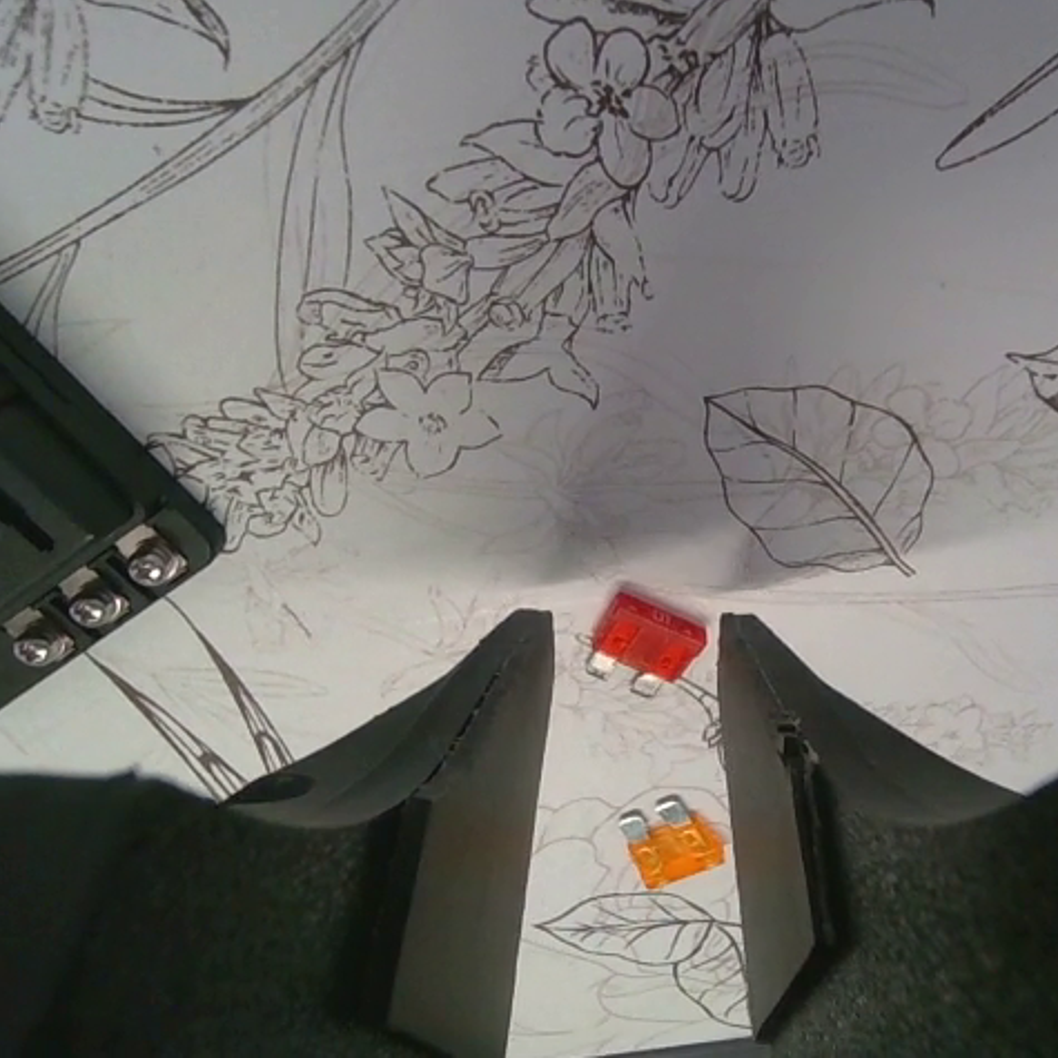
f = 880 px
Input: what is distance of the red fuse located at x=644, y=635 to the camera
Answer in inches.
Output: Looks like 6.4 inches.
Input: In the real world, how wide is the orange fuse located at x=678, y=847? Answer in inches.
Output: Something like 0.7 inches.
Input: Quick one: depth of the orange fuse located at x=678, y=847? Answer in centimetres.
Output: Maybe 18.9 centimetres.
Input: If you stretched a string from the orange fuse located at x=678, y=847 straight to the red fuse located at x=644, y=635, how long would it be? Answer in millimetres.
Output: Straight line: 57 millimetres.
